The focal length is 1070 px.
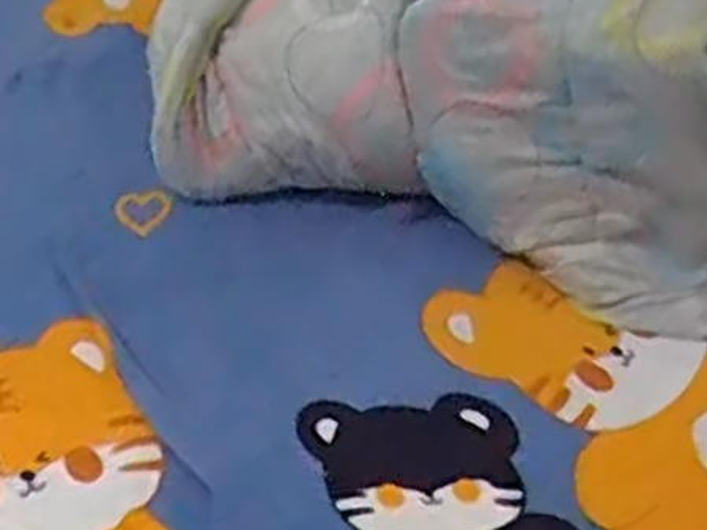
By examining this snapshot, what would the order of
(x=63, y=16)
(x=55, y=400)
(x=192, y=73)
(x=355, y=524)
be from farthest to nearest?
(x=63, y=16) > (x=192, y=73) > (x=55, y=400) > (x=355, y=524)

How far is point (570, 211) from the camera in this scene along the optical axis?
97.9 cm

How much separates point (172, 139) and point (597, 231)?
449 millimetres

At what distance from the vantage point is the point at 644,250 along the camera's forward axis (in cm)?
96.6

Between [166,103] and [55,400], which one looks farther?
[166,103]

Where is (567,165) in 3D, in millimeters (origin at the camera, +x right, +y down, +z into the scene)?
(195, -90, 961)

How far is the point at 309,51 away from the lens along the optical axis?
41.59 inches

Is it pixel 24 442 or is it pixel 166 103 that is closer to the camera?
pixel 24 442

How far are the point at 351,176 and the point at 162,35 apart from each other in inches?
9.35

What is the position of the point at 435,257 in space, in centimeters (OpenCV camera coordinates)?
(8.5, -0.8, 111.1)

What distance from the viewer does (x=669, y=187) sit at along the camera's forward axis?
92.3 centimetres

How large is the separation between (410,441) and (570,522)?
153 millimetres

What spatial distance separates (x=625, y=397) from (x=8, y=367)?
0.53m

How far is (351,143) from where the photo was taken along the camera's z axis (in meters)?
1.07

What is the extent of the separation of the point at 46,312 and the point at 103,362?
0.09 m

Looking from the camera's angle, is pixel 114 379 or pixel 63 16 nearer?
pixel 114 379

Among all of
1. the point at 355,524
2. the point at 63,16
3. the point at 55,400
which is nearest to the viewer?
the point at 355,524

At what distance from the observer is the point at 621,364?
3.130 ft

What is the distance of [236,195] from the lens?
114.6 centimetres

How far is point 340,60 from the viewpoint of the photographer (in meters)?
1.04

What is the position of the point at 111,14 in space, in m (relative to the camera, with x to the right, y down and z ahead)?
(-0.337, -0.349, 1.504)

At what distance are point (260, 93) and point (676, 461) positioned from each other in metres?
0.53

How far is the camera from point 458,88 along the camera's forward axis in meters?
0.98
